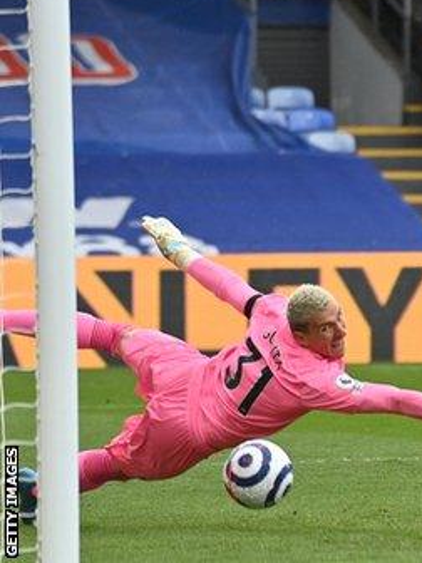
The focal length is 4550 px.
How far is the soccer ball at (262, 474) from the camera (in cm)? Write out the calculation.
Edge pixels: (222, 473), (294, 473)
Physical size: about 29.7 cm
Apparent size = 294 - 222 = 72 px
Distance from the camera = focal length * physical size / apparent size = 4550 * 29.7 / 72 = 1876.9 cm
